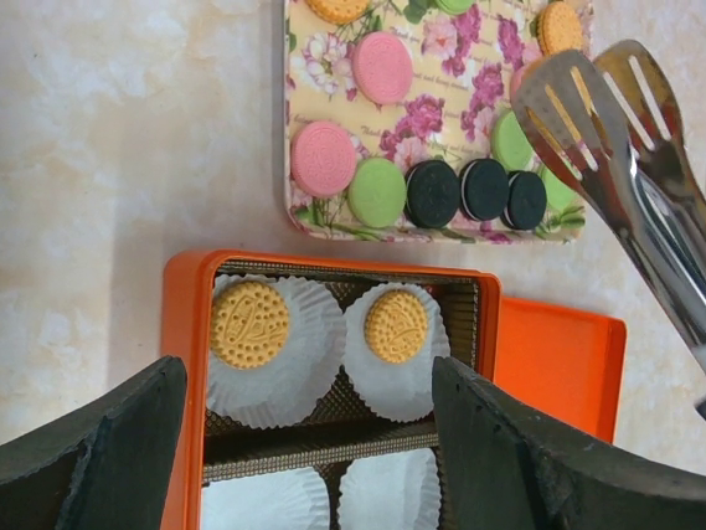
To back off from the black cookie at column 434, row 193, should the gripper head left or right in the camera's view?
Left
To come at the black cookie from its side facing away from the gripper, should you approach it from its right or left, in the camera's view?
Right
